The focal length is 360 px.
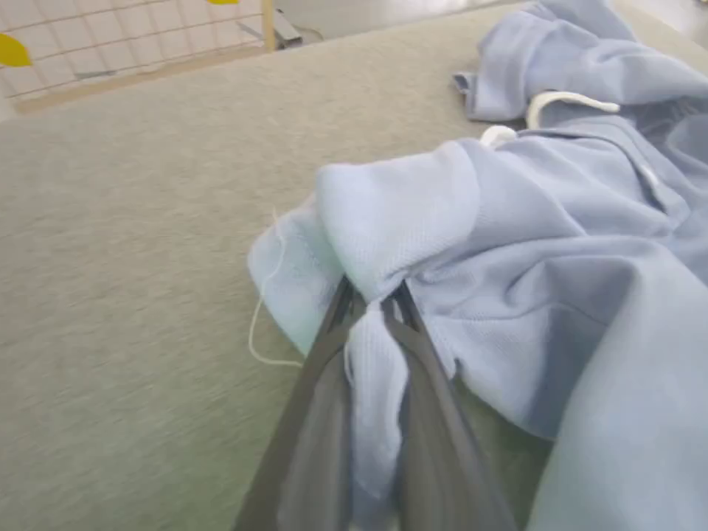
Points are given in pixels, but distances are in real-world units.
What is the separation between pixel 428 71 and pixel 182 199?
181 millimetres

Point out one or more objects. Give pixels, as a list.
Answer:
- loose white thread (251, 338)
- garment (589, 295)

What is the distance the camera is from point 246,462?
0.383 ft

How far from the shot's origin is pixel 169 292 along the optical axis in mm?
139

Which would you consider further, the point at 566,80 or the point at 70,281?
the point at 566,80

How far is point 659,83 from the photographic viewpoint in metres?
0.191

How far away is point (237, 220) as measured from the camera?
6.23 inches

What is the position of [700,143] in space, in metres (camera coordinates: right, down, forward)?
(0.198, -0.069, 0.191)

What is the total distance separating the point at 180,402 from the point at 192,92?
0.167 metres

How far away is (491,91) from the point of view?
0.220 m

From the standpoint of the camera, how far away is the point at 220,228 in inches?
6.12

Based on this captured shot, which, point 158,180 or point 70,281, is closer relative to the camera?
point 70,281

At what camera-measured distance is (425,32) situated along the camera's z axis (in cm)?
27.1

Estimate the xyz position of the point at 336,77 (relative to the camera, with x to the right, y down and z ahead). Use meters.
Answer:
(-0.011, -0.118, 0.222)

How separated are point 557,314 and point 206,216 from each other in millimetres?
145

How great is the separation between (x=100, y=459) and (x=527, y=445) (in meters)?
0.144

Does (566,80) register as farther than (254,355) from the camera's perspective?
Yes

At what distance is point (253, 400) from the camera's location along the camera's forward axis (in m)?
0.125
